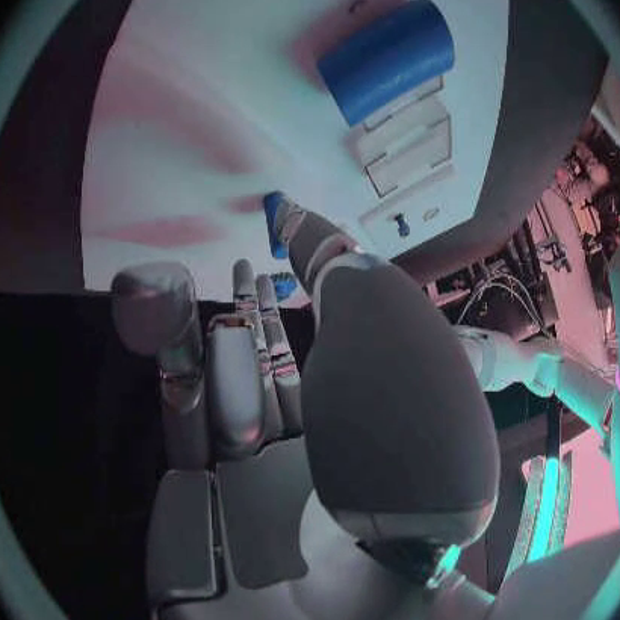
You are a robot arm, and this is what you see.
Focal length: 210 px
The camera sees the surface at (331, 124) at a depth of 11.1 centimeters.
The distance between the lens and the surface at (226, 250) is 19.8 centimeters.
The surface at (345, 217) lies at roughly 20.4 centimeters from the camera.
